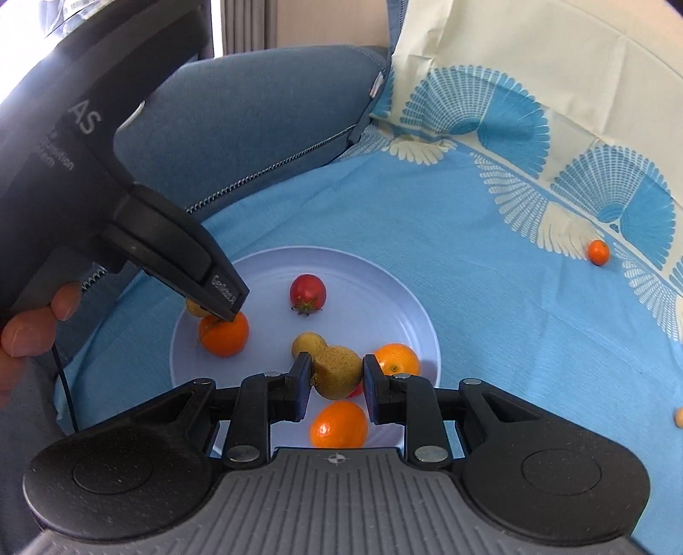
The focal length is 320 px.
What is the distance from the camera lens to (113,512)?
0.107 ft

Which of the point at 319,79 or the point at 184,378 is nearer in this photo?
the point at 184,378

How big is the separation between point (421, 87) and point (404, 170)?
0.546 ft

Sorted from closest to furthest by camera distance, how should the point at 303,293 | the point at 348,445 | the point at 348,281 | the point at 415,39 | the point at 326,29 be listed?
the point at 348,445 < the point at 303,293 < the point at 348,281 < the point at 415,39 < the point at 326,29

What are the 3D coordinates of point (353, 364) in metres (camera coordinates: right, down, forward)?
(0.006, 0.032, 0.130)

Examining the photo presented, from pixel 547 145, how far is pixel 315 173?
1.208 feet

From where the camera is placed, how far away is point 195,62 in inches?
11.37

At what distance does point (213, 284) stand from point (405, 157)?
391 millimetres

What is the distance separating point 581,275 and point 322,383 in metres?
0.378

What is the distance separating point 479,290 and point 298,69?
0.354 meters

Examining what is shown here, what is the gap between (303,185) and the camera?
1.192 ft

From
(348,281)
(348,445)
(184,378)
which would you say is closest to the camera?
(348,445)

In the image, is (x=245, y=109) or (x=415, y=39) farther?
(x=415, y=39)

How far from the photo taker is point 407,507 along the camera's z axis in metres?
0.043

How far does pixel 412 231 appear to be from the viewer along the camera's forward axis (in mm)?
341

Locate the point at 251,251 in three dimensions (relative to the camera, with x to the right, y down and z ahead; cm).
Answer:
(-8.6, -3.5, 30.5)

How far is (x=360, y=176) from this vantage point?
1.304 feet

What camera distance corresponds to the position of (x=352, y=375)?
0.128 metres

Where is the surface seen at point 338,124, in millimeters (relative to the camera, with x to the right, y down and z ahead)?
(-1, -242, 436)

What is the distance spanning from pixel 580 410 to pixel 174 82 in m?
0.500

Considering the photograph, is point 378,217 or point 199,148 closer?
point 199,148

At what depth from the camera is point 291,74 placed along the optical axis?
34.1 centimetres

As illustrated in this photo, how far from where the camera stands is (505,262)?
1.062ft
